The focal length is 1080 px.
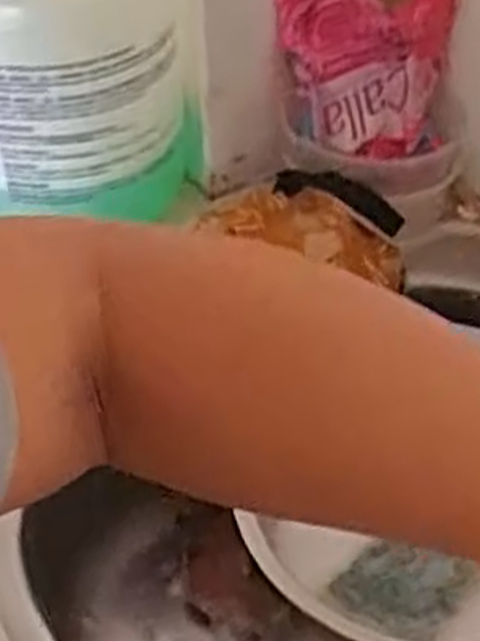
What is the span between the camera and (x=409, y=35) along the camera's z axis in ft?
2.110

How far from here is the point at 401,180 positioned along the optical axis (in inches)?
24.96

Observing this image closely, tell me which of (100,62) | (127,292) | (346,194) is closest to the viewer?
(127,292)

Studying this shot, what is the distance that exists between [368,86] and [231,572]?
30.7 cm

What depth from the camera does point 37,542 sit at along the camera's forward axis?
0.631 m

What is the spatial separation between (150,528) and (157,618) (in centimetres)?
5.2

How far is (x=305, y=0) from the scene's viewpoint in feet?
2.051

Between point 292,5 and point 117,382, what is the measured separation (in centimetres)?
39.1

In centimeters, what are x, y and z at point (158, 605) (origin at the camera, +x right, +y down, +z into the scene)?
(-4.7, 16.6, 62.3)

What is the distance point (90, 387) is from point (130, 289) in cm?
2.9

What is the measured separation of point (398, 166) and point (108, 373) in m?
0.373

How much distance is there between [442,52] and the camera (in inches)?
25.62

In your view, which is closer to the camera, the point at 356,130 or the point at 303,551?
the point at 303,551

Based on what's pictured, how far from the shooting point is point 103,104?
586 millimetres

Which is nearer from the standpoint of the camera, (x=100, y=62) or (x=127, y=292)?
(x=127, y=292)

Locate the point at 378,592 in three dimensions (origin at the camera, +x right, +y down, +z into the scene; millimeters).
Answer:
(77, 151, 590)

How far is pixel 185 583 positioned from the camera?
62.5 cm

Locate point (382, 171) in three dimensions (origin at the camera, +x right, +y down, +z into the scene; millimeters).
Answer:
(84, -87, 631)

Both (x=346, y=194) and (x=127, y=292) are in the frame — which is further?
(x=346, y=194)

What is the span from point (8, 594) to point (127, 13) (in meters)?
0.288

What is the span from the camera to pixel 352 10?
2.067 ft

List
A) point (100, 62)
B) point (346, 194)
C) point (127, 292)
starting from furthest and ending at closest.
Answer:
point (346, 194)
point (100, 62)
point (127, 292)

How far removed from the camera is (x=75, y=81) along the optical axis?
0.570m
